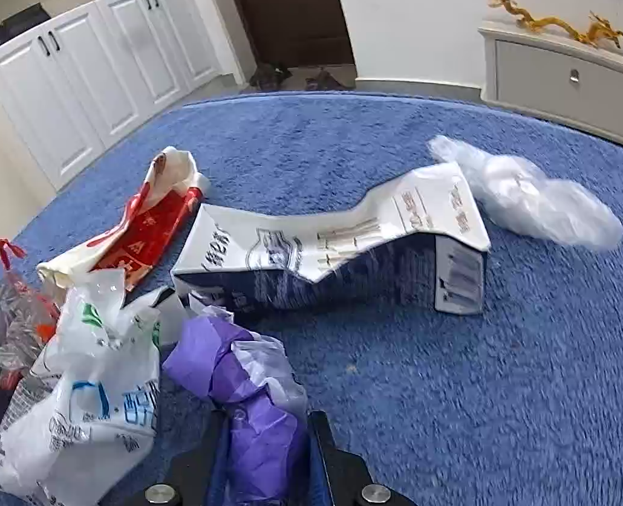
**Question:** Locate the purple bag with one point. Answer in JSON.
**Answer:** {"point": [253, 393]}

**Question:** Find a white printed plastic bag. Give the pixel, then the depth in centimeters. Answer in JSON.
**Answer:** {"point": [90, 399], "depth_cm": 10}

